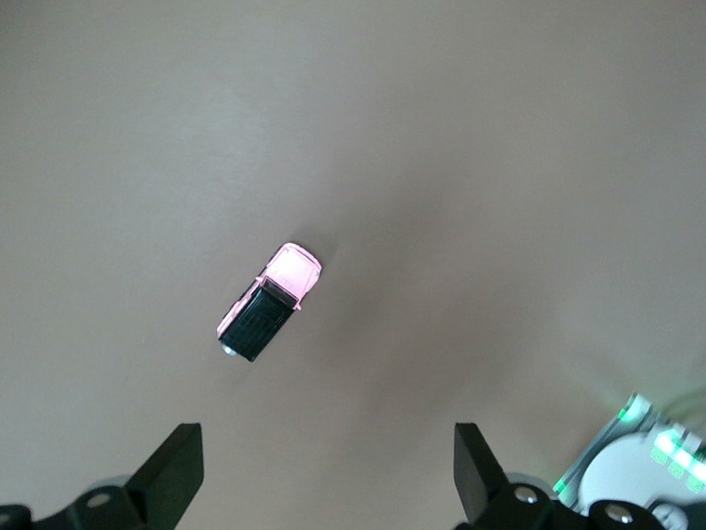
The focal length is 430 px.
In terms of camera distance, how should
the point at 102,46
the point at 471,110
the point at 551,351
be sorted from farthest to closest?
1. the point at 551,351
2. the point at 471,110
3. the point at 102,46

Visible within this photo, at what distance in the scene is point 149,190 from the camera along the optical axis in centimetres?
42.3

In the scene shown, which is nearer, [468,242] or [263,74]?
[263,74]

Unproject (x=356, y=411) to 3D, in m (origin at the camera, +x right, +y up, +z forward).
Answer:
(0.000, -0.170, 0.513)

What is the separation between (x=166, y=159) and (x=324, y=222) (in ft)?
0.556

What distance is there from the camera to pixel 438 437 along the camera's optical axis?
0.539 meters

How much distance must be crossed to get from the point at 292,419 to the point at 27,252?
32.6 cm

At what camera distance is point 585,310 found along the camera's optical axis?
1.755 ft

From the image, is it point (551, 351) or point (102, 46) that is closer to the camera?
point (102, 46)

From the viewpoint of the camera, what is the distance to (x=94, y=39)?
15.28 inches

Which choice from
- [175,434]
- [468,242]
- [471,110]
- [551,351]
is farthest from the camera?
[551,351]

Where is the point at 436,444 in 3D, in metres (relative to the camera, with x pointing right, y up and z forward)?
(0.101, -0.221, 0.541)

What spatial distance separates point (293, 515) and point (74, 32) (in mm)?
568

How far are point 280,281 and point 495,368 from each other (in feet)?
0.953

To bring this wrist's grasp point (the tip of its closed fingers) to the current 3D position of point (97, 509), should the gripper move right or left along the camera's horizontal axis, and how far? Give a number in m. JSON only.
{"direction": "left", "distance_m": 0.051}

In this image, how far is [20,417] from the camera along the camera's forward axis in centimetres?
44.9

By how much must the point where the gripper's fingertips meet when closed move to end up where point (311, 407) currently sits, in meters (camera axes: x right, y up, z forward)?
(-0.042, -0.100, 0.338)

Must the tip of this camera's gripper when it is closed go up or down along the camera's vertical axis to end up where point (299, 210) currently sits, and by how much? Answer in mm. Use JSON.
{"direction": "up", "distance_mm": 125}

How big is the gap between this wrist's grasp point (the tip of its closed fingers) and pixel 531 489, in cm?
8.1

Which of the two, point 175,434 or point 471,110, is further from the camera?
point 471,110

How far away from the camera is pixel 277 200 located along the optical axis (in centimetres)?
44.6

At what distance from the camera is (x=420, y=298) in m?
0.495

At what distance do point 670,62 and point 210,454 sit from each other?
694 millimetres

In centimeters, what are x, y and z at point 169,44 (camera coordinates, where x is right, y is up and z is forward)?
(-17.6, 21.2, 39.9)

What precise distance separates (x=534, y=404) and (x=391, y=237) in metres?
0.296

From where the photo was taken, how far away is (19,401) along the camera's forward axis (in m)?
0.446

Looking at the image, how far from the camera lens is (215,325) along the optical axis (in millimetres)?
464
